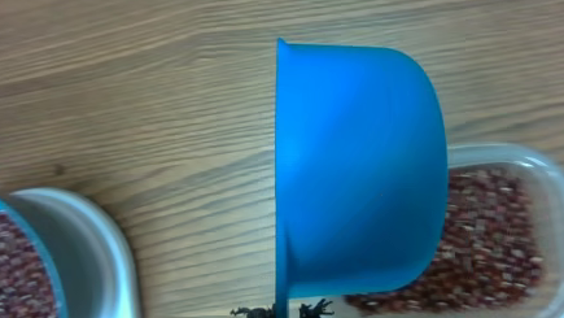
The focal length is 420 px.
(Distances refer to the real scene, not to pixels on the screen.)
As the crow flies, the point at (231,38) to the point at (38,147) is 188 mm.
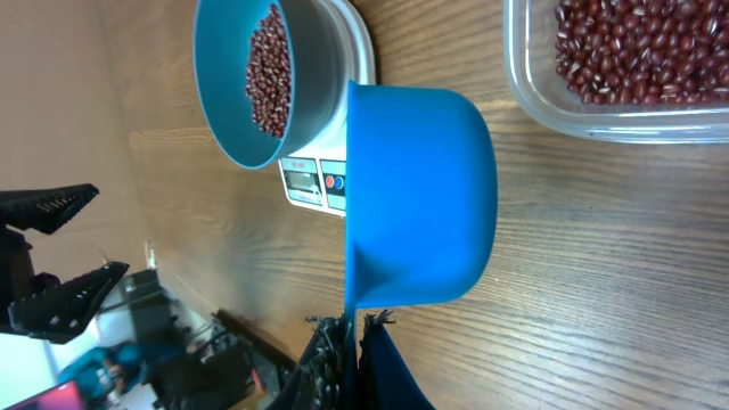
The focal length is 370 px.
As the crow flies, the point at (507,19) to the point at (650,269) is 173 mm.
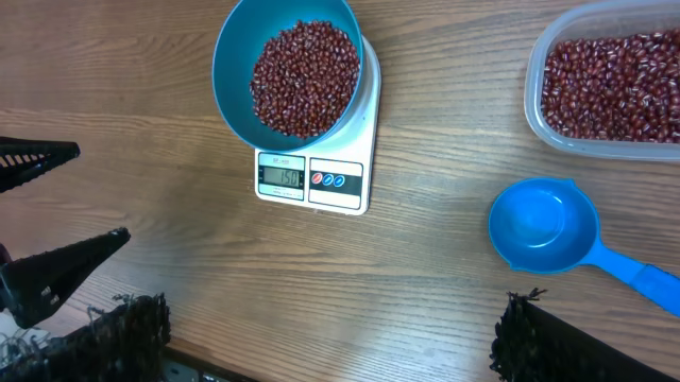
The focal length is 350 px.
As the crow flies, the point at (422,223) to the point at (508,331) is 301 mm.
